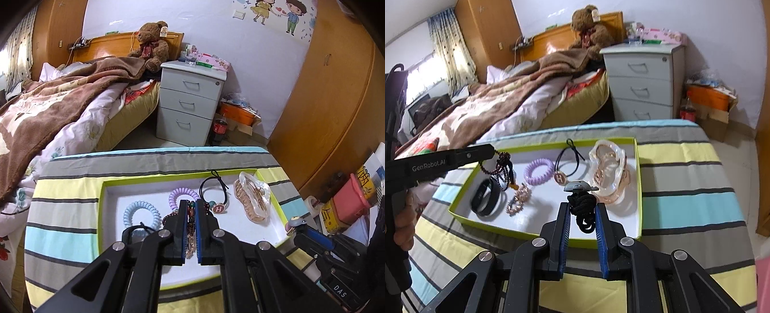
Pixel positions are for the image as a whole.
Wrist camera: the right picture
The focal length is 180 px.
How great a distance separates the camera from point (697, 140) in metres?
0.248

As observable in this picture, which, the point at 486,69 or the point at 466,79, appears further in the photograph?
the point at 466,79

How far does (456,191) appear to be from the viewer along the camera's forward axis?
0.996ft

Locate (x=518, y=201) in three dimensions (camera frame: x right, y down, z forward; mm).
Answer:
(-86, 65, 239)

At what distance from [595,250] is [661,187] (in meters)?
0.113

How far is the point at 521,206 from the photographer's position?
0.760ft

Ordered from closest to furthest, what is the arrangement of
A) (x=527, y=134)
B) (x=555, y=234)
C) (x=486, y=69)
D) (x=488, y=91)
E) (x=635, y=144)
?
(x=555, y=234) < (x=635, y=144) < (x=527, y=134) < (x=488, y=91) < (x=486, y=69)

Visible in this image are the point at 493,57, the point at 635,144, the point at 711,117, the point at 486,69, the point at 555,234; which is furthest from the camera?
the point at 486,69

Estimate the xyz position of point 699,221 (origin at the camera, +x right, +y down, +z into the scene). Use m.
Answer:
(0.136, 0.071, 0.152)

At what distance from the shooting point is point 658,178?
215 mm

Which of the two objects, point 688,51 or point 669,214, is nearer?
point 669,214

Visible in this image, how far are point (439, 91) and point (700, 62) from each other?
3065 millimetres

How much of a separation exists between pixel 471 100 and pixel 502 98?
713 mm

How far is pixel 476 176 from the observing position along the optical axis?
0.286 meters

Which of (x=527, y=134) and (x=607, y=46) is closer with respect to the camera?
(x=527, y=134)

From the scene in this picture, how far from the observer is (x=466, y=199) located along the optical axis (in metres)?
0.255

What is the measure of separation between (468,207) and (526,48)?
2111 mm

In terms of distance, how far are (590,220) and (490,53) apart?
2270mm

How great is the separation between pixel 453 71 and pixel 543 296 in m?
2.909

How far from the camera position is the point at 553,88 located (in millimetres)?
834

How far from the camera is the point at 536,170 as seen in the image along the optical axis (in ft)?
0.932

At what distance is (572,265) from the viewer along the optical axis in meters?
0.157

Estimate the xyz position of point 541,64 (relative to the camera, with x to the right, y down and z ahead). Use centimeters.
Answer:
(-26.2, -66.1, 112.5)
